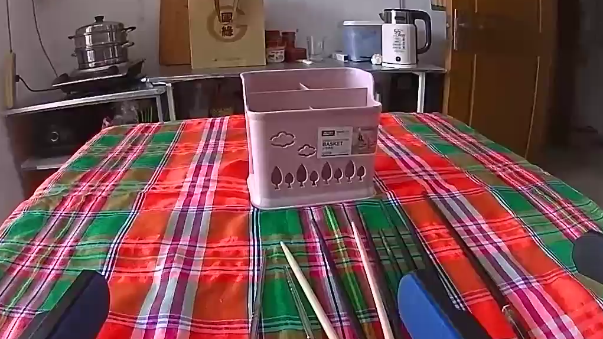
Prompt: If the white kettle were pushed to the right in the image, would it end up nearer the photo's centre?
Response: No

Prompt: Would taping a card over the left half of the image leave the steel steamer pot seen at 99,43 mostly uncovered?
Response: No

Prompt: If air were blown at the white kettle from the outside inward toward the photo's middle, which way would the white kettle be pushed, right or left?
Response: Left

